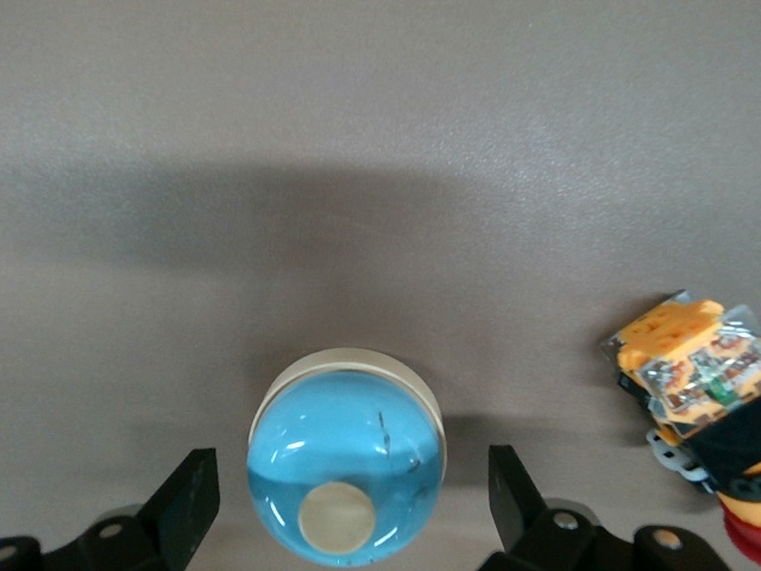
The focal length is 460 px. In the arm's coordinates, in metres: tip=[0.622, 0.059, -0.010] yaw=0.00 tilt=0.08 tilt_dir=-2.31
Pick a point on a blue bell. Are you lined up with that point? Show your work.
Blue bell: at (347, 458)
Where the gripper would land: (352, 454)
Offset right in the picture ~ 0.003 m
Offset up in the picture ~ 0.022 m
Picture right, in the arm's axes = (cos(yaw), sin(yaw)) = (cos(0.00), sin(0.00)) = (1.000, 0.000)
Picture up, in the arm's axes = (-sin(yaw), cos(yaw)) = (0.000, 1.000)
Move = offset right * picture right + offset up * picture up = 0.003 * (1.000, 0.000) + 0.022 * (0.000, 1.000) = (0.003, 0.022) m
Goal = tip + move = (0.622, 0.059) + (0.003, 0.022) = (0.625, 0.081) m
Length of the move = sqrt(0.003**2 + 0.022**2) = 0.022 m
Lined up (within 0.02 m)? 0.022 >= 0.02, so no
